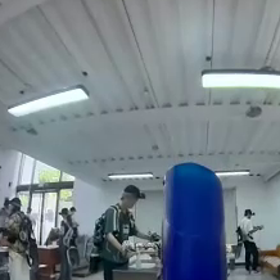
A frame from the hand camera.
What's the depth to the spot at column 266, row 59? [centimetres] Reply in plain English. From the lens, the spot at column 266, row 59 is about 181.0 cm away.
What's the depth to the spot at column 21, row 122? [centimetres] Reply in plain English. From the lens, the spot at column 21, row 122 is about 348.6 cm away.
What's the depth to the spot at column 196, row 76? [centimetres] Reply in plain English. From the lens, the spot at column 196, row 76 is about 228.2 cm away.
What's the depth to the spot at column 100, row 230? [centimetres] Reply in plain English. From the lens, the spot at column 100, row 230 is about 217.9 cm away.
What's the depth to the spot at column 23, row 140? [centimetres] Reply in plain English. From the lens, the spot at column 23, row 140 is about 401.4 cm away.
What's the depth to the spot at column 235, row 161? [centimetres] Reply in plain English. From the lens, the spot at column 235, row 161 is about 421.0 cm away.
